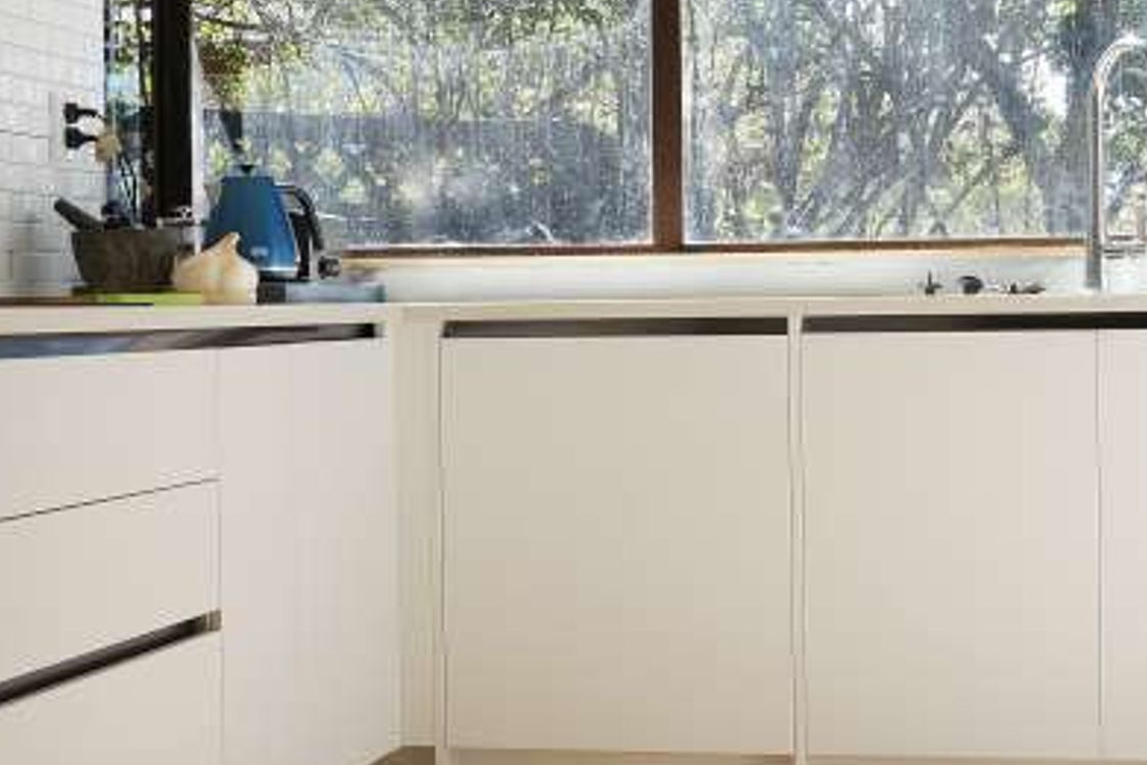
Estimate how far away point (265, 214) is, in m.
4.02
